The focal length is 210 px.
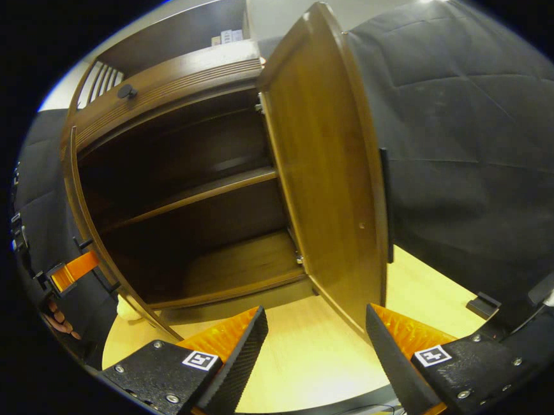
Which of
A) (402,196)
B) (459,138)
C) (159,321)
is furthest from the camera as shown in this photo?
(402,196)

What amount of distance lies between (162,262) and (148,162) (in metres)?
0.44

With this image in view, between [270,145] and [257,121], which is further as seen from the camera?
[257,121]

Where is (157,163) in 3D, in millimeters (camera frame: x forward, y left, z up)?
(638, 440, 183)

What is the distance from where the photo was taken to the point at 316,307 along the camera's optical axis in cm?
47.1

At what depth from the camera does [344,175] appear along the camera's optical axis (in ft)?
0.55

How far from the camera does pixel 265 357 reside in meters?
0.35

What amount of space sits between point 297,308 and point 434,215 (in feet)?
2.05

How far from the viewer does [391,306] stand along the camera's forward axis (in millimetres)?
365

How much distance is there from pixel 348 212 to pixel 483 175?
60.1cm

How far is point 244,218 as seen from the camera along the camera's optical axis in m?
0.78

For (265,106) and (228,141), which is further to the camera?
(228,141)

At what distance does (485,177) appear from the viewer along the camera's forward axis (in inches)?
14.58

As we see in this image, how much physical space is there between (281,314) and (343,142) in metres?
0.52

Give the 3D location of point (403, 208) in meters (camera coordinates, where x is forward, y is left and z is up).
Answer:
(0.756, -0.537, 0.000)

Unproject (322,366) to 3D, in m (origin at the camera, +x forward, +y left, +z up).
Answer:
(0.286, -0.072, -0.366)

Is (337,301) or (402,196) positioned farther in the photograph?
(402,196)

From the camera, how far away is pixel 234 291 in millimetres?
491

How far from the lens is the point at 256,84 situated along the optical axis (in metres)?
0.33

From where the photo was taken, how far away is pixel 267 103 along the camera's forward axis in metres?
0.33

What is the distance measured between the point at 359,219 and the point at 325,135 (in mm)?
94

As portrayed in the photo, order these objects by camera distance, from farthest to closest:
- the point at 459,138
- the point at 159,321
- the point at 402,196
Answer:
1. the point at 402,196
2. the point at 459,138
3. the point at 159,321

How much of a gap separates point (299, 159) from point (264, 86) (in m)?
0.18
